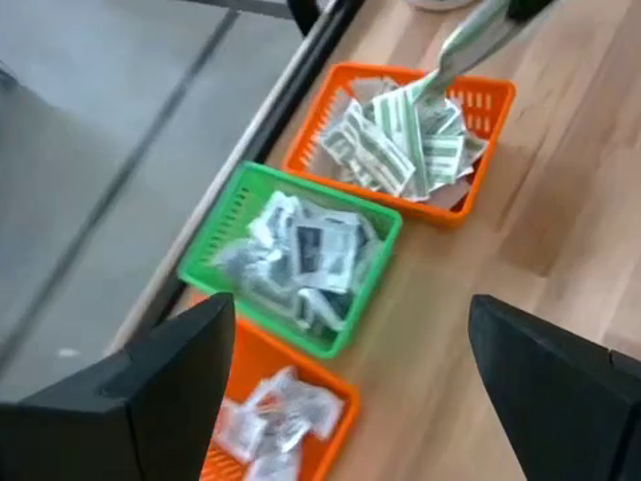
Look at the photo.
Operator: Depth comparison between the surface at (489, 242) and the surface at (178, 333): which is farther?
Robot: the surface at (489, 242)
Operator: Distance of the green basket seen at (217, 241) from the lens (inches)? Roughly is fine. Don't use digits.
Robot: fourteen inches
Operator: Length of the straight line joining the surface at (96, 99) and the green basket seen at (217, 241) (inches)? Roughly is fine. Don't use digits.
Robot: eighty-three inches
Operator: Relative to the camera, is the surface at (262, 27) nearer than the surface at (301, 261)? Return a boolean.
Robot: false
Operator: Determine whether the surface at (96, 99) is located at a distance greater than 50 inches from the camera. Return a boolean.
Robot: true
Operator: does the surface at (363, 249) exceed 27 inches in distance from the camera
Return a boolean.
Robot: false
